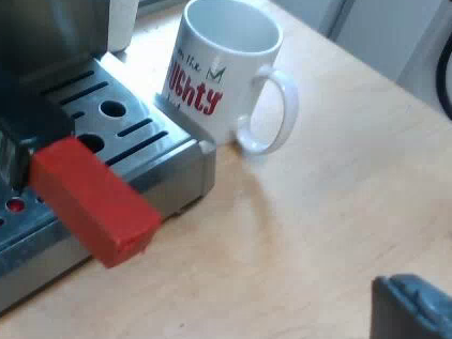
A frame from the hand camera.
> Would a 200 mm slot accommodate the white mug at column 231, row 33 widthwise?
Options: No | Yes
Yes
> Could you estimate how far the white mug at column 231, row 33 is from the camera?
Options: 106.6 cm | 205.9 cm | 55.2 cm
55.2 cm
